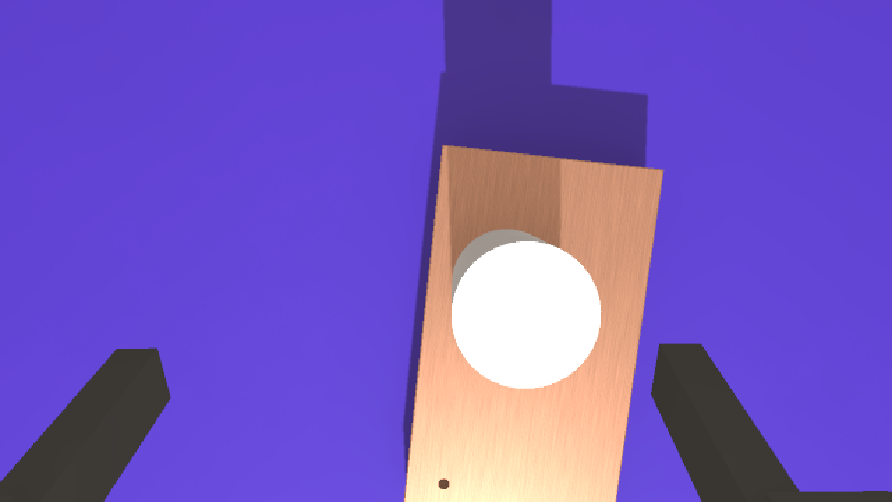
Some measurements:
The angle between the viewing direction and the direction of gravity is 5°.
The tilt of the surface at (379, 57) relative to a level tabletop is 0°.
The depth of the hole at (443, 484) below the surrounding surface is 8 mm.
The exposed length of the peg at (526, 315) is 59 mm.
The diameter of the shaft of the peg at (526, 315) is 39 mm.
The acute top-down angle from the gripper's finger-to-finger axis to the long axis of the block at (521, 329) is 83°.
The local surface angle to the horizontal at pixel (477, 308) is 0°.
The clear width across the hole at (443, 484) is 4 mm.
